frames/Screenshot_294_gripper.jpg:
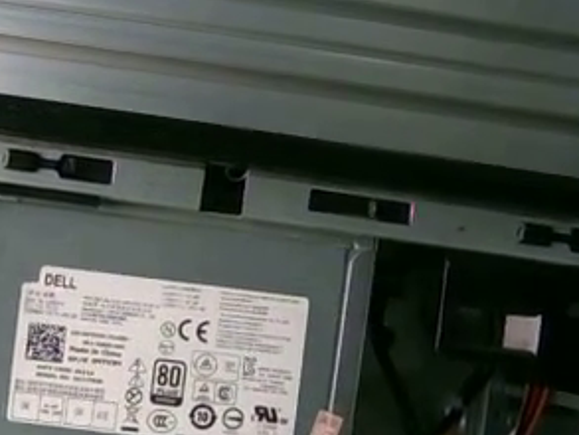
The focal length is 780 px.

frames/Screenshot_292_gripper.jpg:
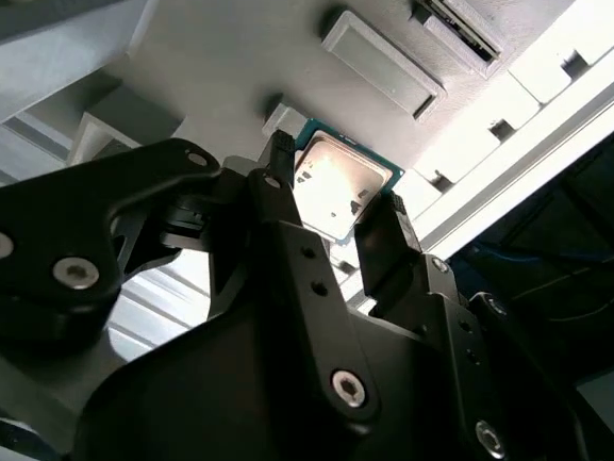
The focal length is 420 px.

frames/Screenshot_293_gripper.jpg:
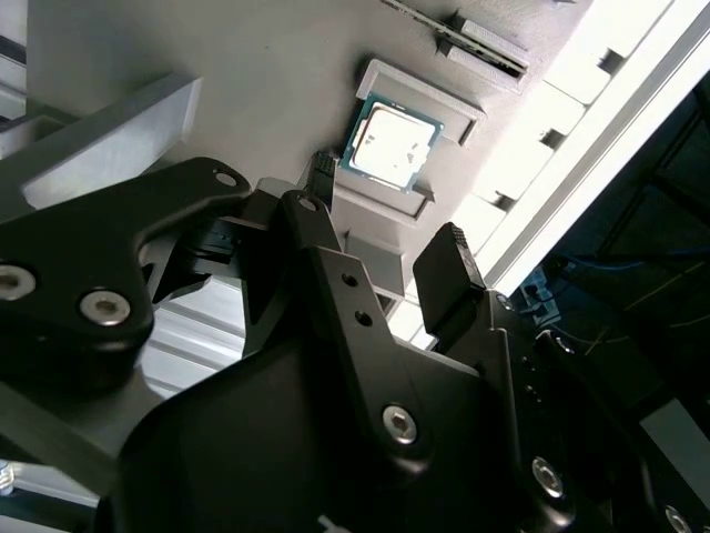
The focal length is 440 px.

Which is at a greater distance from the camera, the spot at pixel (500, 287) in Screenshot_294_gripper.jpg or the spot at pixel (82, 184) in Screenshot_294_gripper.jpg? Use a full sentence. Of the spot at pixel (500, 287) in Screenshot_294_gripper.jpg and the spot at pixel (82, 184) in Screenshot_294_gripper.jpg, the one farther from the camera is the spot at pixel (500, 287) in Screenshot_294_gripper.jpg.
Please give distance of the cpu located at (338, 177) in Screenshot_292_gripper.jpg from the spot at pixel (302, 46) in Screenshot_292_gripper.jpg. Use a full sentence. The vector from the cpu located at (338, 177) in Screenshot_292_gripper.jpg to the spot at pixel (302, 46) in Screenshot_292_gripper.jpg has a length of 7.7 cm.
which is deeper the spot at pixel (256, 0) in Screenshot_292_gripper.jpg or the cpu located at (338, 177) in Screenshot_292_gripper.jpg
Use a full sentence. Given the spot at pixel (256, 0) in Screenshot_292_gripper.jpg and the cpu located at (338, 177) in Screenshot_292_gripper.jpg, the farther one from the lens is the spot at pixel (256, 0) in Screenshot_292_gripper.jpg.
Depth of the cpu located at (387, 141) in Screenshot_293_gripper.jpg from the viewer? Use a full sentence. The camera sees the cpu located at (387, 141) in Screenshot_293_gripper.jpg at a depth of 20.1 cm.
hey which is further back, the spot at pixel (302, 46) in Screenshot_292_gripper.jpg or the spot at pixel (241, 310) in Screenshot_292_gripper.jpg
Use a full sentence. Seen from the camera, of the spot at pixel (302, 46) in Screenshot_292_gripper.jpg and the spot at pixel (241, 310) in Screenshot_292_gripper.jpg the further one is the spot at pixel (302, 46) in Screenshot_292_gripper.jpg.
